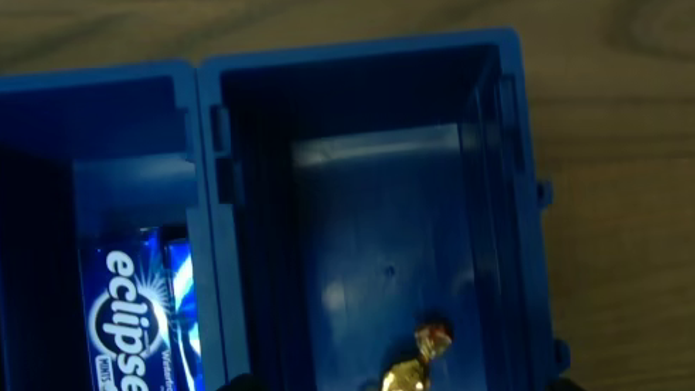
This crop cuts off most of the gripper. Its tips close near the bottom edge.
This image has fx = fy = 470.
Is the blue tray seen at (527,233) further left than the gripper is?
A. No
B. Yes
A.
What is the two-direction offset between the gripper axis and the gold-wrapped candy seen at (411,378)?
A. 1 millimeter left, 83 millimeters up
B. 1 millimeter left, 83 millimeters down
B.
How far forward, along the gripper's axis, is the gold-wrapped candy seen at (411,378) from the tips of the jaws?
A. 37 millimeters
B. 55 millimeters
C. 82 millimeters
C.
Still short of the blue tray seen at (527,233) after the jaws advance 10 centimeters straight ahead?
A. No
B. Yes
A.
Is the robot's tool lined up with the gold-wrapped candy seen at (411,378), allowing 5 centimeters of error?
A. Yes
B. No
B.
